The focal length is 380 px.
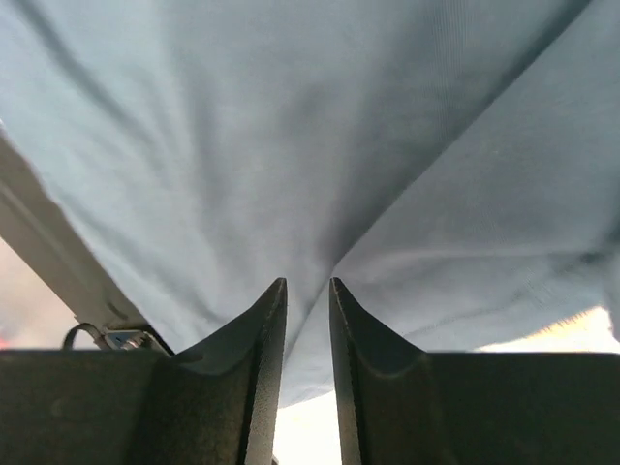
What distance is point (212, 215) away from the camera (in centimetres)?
18.6

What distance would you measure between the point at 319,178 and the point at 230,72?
5.0cm

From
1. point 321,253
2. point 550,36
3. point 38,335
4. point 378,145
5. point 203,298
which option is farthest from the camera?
point 38,335

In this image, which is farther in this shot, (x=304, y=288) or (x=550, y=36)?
(x=304, y=288)

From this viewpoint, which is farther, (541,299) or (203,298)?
(203,298)

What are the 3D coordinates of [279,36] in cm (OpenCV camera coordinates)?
(-1.0, -6.5, 12.2)

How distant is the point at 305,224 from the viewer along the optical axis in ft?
0.540

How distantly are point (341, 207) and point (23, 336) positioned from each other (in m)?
0.493

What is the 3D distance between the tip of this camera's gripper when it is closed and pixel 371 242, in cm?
3.1

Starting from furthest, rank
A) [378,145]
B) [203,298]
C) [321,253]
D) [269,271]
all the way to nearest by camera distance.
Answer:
[203,298]
[269,271]
[321,253]
[378,145]

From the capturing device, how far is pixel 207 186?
0.176m

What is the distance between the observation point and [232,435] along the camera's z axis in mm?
62

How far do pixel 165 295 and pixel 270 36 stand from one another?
18.7 centimetres

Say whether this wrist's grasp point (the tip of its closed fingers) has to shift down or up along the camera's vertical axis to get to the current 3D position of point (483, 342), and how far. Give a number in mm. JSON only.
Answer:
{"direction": "down", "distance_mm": 26}

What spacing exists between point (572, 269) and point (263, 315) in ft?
0.343

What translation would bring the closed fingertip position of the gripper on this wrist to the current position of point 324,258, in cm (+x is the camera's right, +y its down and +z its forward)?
(0.8, -0.9, 2.3)

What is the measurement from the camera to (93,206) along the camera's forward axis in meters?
0.226

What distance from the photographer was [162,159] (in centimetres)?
17.7

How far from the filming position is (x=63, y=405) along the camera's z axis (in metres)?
0.031

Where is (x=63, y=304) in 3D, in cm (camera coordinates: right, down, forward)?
(-22.3, 6.1, 34.0)

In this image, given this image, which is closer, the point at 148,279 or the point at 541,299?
the point at 541,299

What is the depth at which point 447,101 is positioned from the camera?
11.3cm

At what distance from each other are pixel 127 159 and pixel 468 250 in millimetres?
162

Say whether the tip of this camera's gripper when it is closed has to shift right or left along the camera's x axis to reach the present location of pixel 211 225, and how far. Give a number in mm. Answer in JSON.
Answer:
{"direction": "left", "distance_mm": 48}

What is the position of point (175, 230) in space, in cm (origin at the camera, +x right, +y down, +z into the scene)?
(-7.3, -0.4, 20.5)

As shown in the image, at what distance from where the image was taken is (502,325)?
0.153 meters

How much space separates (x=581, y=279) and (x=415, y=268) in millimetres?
56
